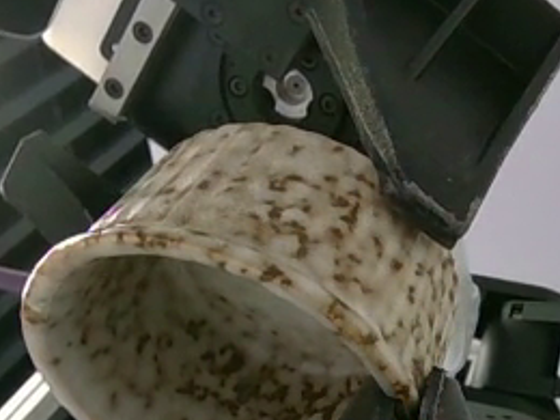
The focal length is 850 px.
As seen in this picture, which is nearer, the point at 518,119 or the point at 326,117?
the point at 518,119

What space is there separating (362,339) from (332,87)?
126 millimetres

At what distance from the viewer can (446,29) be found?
0.173 m

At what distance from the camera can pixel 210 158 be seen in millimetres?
140

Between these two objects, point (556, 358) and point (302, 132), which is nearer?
point (302, 132)

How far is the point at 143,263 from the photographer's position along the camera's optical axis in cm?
16.5

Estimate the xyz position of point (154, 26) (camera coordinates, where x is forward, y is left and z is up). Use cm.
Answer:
(23.7, 3.2, 4.8)

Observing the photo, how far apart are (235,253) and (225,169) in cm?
2.1

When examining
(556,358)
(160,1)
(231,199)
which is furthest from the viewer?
(556,358)

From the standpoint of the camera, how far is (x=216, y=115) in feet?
0.826

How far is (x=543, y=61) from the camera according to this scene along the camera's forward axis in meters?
0.176

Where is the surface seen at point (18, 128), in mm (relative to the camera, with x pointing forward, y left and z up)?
(2844, 791, 245)

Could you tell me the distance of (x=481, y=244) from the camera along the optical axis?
34.79 inches

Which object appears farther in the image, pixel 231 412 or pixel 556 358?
pixel 556 358

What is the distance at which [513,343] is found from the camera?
534 millimetres

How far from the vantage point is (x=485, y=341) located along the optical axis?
54.4 cm

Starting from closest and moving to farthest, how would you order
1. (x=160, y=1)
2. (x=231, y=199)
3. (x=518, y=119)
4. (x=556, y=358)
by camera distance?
(x=231, y=199) → (x=518, y=119) → (x=160, y=1) → (x=556, y=358)

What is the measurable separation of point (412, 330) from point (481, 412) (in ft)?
1.422

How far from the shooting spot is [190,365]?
6.81 inches

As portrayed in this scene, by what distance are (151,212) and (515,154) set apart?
2.354 ft

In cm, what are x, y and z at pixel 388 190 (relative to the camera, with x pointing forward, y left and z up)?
(14.1, -1.8, 0.3)

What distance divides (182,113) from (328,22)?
3.85 inches

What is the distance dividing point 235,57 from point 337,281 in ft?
0.425
